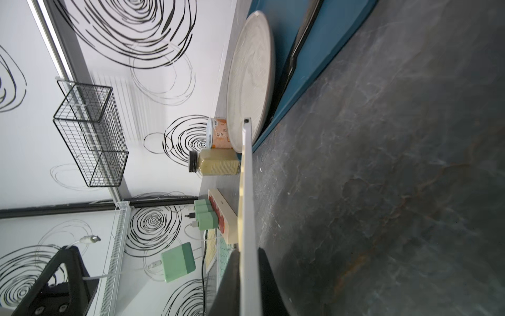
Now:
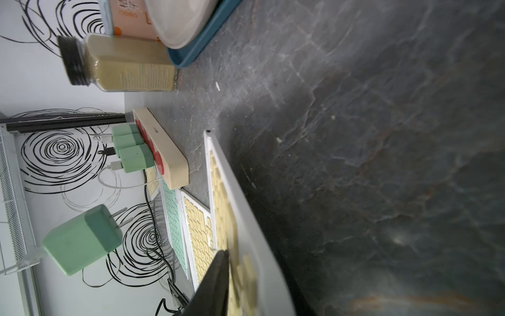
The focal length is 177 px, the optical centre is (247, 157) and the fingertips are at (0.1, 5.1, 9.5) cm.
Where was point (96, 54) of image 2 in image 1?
[203, 157]
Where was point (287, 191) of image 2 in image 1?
[295, 223]
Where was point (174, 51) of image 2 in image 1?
[239, 154]
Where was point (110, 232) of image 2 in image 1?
[191, 258]
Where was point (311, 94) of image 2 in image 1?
[297, 168]
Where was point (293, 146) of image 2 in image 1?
[294, 195]
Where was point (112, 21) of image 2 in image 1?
[212, 142]
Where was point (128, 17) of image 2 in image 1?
[219, 140]
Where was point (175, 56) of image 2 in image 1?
[240, 156]
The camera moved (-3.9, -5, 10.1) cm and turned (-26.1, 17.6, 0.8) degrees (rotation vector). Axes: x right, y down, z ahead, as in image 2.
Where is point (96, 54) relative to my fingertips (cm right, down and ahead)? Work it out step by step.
In image 1: (203, 157)
Lens distortion: small
With the camera's turn undone = (203, 157) rotated by (26.1, -17.6, -0.8) degrees = (126, 64)
Parallax in x = 126 - 96 = 30 px
Pixels from centre = 126 - 247 = -121 px
Depth = (focal length * move right - pixels from centre * move ahead) / parallax = (177 * (-3.9) - (-121) * 10.1) / 30 = (-690.3 - (-1222.1)) / 30 = 531.8 / 30 = 17.7 cm
Right of the camera ≈ -15.1 cm
Down from the camera ≈ -9.6 cm
Offset = (right, down, depth) - fingertips = (-15.1, -9.6, 17.7) - (0.1, 5.1, 9.5) = (-15.2, -14.7, 8.2) cm
Between the fingers? no
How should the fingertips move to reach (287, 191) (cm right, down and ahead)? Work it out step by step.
In image 1: (295, 223)
Lens distortion: small, but non-square pixels can throw off triangulation
Depth by eye ≈ 11.9 cm
Right of the camera ≈ 2.7 cm
Down from the camera ≈ 2.1 cm
Offset = (right, down, depth) - fingertips = (2.7, 2.1, 11.9) - (0.1, 5.1, 9.5) = (2.6, -3.0, 2.4) cm
Between the fingers? no
